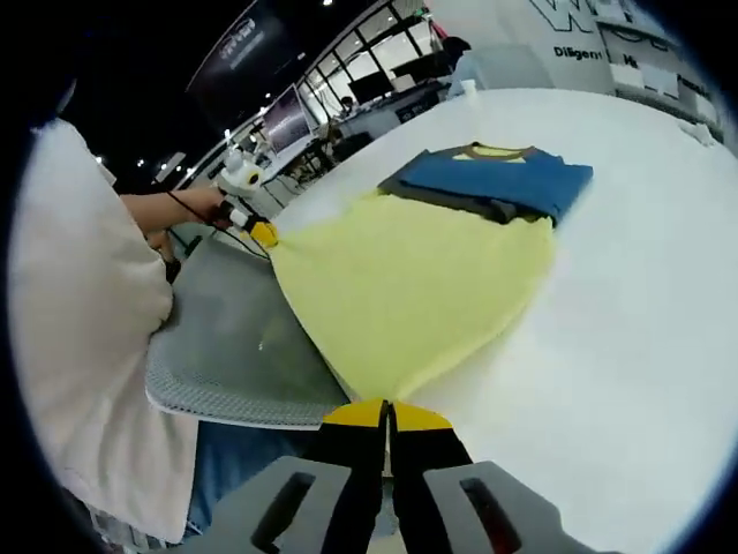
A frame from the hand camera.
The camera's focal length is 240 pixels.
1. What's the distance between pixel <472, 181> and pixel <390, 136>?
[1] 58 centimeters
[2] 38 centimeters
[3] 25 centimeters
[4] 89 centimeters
1
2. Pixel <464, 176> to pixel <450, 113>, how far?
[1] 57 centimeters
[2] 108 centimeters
1
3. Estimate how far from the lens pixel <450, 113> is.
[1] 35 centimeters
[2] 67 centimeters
2
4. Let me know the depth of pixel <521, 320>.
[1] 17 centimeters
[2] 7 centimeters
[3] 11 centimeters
1
